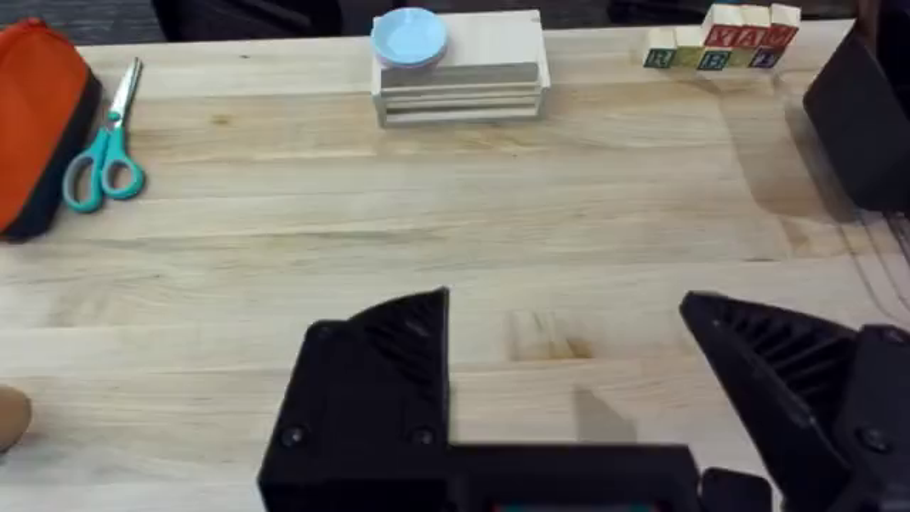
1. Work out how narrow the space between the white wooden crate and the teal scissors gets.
25.1 centimeters
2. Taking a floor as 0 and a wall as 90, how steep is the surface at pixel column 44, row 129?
62 deg
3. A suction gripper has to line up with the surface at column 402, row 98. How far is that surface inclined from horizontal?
80 deg
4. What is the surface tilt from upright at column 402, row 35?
88 deg
